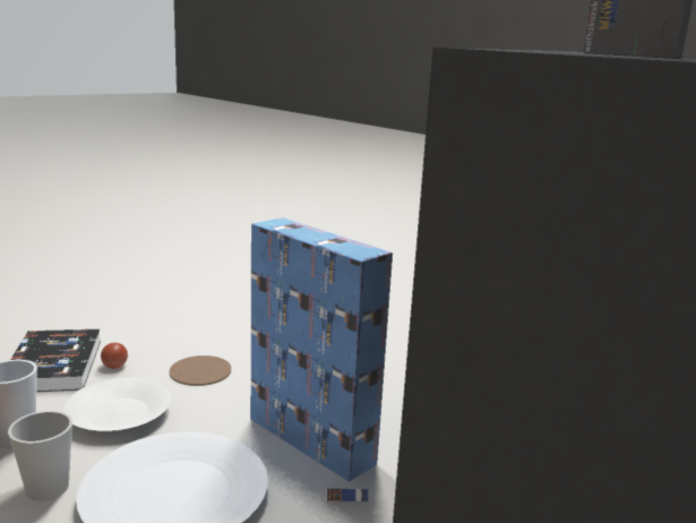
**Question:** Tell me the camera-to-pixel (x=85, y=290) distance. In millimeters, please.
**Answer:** 1414 mm

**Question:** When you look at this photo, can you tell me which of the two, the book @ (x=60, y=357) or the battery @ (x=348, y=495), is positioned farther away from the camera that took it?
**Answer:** The book

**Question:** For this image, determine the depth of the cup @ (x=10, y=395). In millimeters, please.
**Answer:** 852 mm

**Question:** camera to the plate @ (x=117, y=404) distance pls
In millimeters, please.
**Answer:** 988 mm

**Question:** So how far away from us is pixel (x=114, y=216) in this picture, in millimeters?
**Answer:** 1963 mm

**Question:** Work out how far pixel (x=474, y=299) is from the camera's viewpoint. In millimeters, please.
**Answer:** 507 mm

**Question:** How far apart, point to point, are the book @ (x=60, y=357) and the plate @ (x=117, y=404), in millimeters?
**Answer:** 160 mm

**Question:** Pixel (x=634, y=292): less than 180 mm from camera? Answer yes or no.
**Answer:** No

